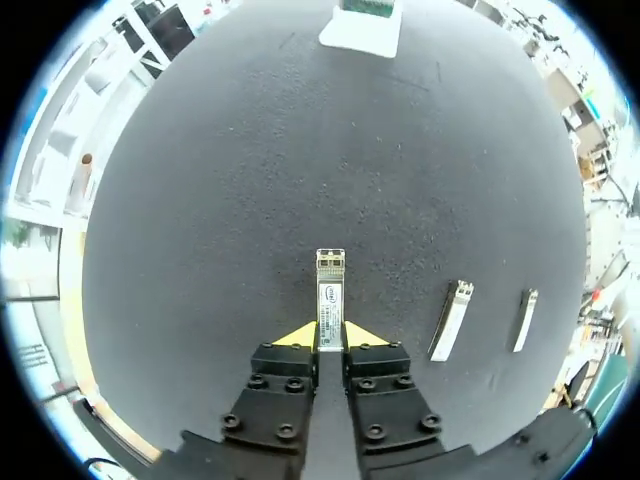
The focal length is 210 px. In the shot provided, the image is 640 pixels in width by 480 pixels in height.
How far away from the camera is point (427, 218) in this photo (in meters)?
0.126

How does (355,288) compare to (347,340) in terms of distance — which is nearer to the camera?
(347,340)

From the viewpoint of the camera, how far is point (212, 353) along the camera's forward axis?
112mm

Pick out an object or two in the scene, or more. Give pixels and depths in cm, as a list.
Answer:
- module (329, 290): 10.3 cm

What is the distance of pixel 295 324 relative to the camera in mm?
117

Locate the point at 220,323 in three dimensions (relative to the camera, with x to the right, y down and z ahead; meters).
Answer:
(-0.070, 0.051, 0.115)

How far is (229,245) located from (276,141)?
7.6cm

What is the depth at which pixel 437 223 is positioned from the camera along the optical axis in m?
0.126

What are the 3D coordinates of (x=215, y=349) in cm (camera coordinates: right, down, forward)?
(-7.6, 7.0, 11.2)

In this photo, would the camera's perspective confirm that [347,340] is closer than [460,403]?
Yes

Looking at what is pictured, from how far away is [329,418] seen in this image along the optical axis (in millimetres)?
108

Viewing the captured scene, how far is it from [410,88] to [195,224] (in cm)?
20.4

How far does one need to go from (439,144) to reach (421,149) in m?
0.019

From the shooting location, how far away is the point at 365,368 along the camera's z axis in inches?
2.71

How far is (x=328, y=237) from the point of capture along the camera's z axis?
0.404ft

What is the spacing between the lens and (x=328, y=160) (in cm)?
12.8

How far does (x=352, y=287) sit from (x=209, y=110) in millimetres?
182
